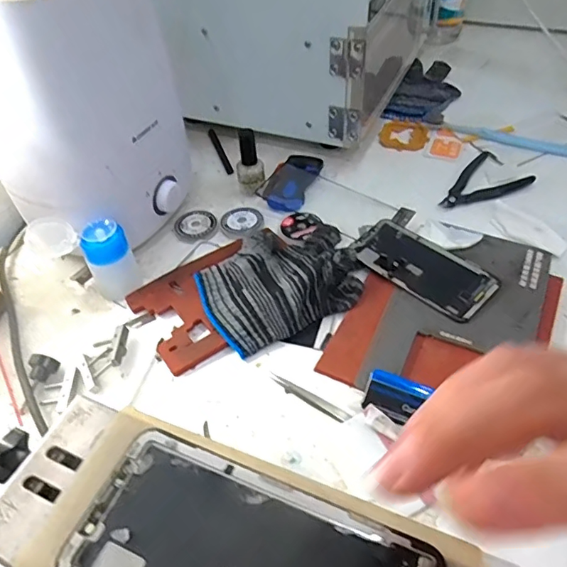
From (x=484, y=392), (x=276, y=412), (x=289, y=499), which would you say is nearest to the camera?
(x=484, y=392)

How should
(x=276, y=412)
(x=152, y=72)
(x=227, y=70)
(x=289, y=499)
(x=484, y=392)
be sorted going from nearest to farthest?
(x=484, y=392) < (x=289, y=499) < (x=276, y=412) < (x=152, y=72) < (x=227, y=70)

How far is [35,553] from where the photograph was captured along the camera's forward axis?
0.206 meters

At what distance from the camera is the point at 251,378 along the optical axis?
1.427 feet

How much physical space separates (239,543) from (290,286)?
0.932 ft

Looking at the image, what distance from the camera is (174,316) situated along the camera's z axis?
47.9 cm

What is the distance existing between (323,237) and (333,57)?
7.71 inches

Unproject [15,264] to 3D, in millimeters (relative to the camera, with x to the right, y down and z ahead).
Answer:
(-284, -20, 540)

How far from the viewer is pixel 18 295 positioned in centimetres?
50.8

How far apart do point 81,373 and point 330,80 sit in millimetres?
400

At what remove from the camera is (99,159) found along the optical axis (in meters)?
0.448

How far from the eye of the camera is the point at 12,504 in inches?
8.71

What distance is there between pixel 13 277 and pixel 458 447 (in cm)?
51.8

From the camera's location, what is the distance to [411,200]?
58.1 cm

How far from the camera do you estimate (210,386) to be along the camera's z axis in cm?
43.0

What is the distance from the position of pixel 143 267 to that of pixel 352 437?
0.912ft

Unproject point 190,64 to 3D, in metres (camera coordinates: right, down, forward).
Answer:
(-0.114, -0.269, 0.626)

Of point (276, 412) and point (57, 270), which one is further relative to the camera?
point (57, 270)

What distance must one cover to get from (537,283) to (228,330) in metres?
0.290

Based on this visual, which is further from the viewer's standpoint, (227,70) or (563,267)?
(227,70)

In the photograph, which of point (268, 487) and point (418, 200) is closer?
point (268, 487)

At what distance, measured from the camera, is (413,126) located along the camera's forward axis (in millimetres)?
681

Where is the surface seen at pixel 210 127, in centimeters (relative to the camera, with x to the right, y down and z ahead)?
(-10.0, -21.3, 69.6)
